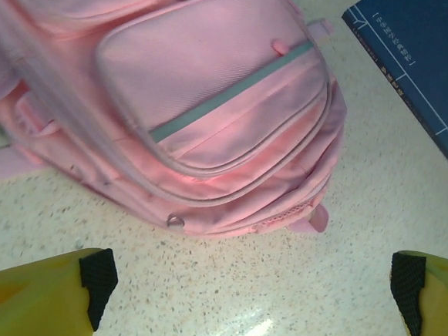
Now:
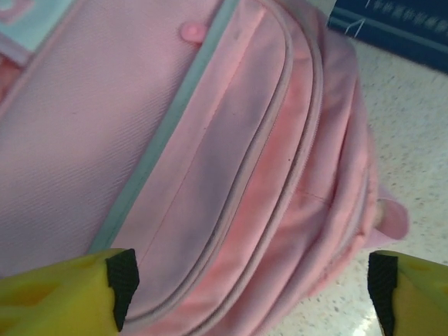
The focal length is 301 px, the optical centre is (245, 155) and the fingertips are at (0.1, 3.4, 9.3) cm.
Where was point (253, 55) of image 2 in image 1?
[306, 77]
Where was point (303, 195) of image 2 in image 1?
[294, 164]
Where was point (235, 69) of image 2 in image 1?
[295, 78]
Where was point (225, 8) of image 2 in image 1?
[303, 47]
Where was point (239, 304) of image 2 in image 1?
[239, 200]
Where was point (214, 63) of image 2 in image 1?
[286, 68]
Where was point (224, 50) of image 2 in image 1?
[293, 65]
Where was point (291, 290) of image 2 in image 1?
[271, 208]
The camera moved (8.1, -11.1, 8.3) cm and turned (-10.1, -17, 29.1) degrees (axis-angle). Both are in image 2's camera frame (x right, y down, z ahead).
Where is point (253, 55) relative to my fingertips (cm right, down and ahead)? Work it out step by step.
Match in image 1: (306, 77)
Lens distortion: small
With the camera's turn undone = (306, 77) rotated by (10.1, 17, -29.1) degrees = (342, -40)
Disparity in y = -40 - 55 = -95 px
Pixels from centre = -40 - 155 = -195 px
Depth = (focal length * move down - pixels from centre * move ahead) / disparity = (301 * (-11.1) - (-195) * 8.3) / (-95) = (-3341.1 - (-1618.5)) / (-95) = -1722.6 / (-95) = 18.1 cm
Right of the camera = (x - centre x) * depth / focal length = (253 - 245) * 18.1 / 301 = 0.5 cm
Down from the camera = (y - centre y) * depth / focal length = (55 - 155) * 18.1 / 301 = -6.0 cm
Offset = (right, down, depth) - fingertips = (0.5, -6.0, 18.1) - (0.1, 3.4, 9.3) = (0.4, -9.4, 8.8) cm
Is that point where the fingertips would close? no
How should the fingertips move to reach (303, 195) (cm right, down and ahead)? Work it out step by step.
Match in image 1: (294, 164)
Lens distortion: small
With the camera's turn undone = (294, 164) rotated by (10.1, 17, -29.1) degrees = (375, 59)
Disparity in y = 59 - 195 = -136 px
Pixels from centre = 59 - 155 = -96 px
Depth = (focal length * move down - pixels from centre * move ahead) / disparity = (301 * (-11.1) - (-96) * 8.3) / (-136) = (-3341.1 - (-796.8)) / (-136) = -2544.3 / (-136) = 18.7 cm
Right of the camera = (x - centre x) * depth / focal length = (303 - 245) * 18.7 / 301 = 3.6 cm
Down from the camera = (y - centre y) * depth / focal length = (195 - 155) * 18.7 / 301 = 2.5 cm
Offset = (right, down, depth) - fingertips = (3.6, 2.5, 18.7) - (0.1, 3.4, 9.3) = (3.5, -0.9, 9.4) cm
Is that point where the fingertips would close? no
